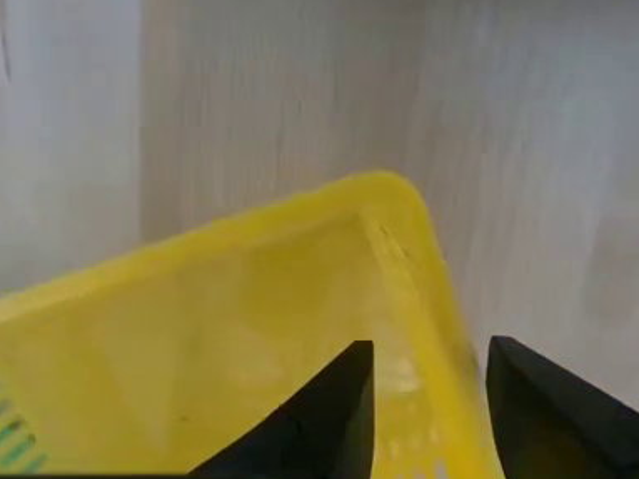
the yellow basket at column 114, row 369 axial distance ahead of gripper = 56 millimeters
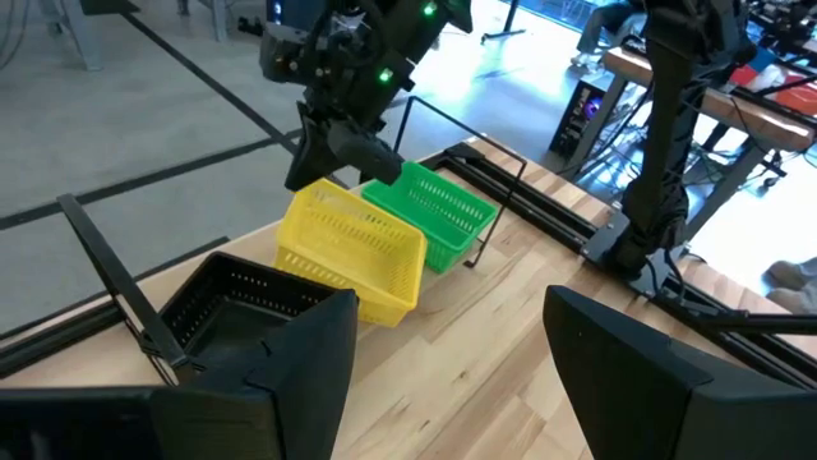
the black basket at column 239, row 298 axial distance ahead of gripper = 289 millimeters
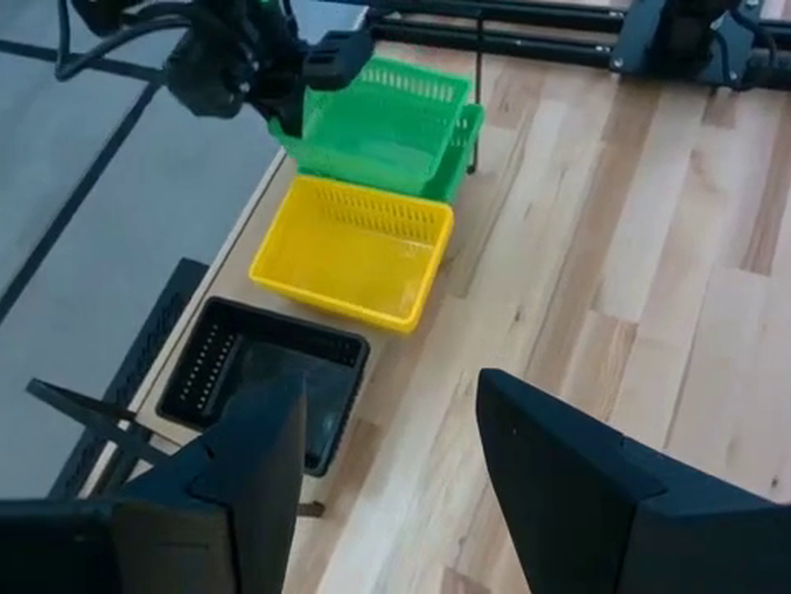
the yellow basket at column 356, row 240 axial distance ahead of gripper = 435 millimeters
